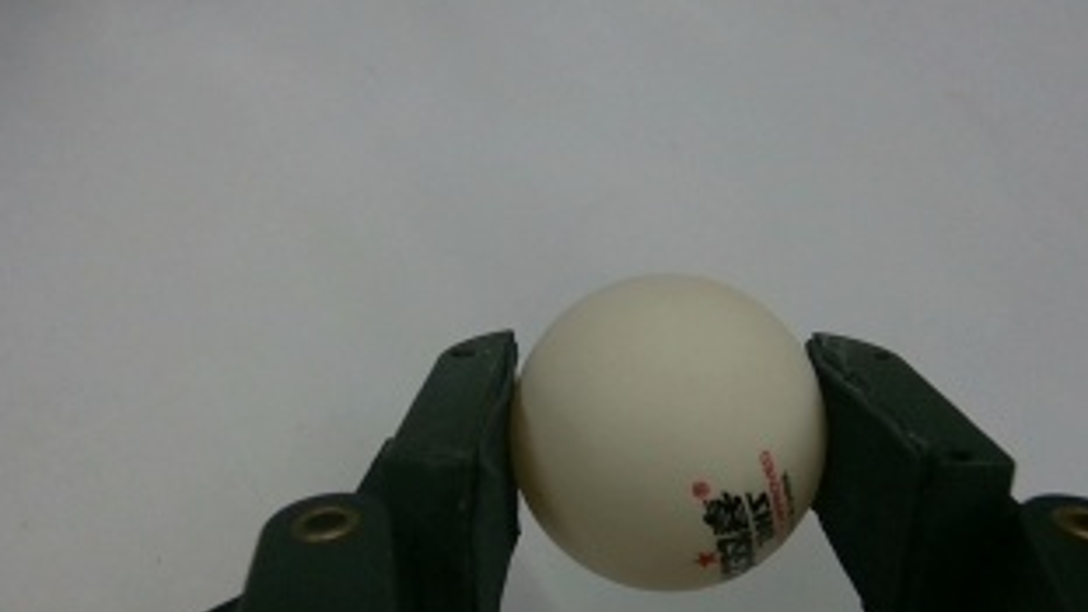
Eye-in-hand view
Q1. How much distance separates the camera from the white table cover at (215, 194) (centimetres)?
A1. About 19.1 cm

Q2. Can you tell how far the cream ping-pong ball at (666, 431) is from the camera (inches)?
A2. About 2.7 in

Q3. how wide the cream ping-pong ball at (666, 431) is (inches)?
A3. About 1.3 in

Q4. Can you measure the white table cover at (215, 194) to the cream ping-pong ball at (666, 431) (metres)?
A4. About 0.167 m

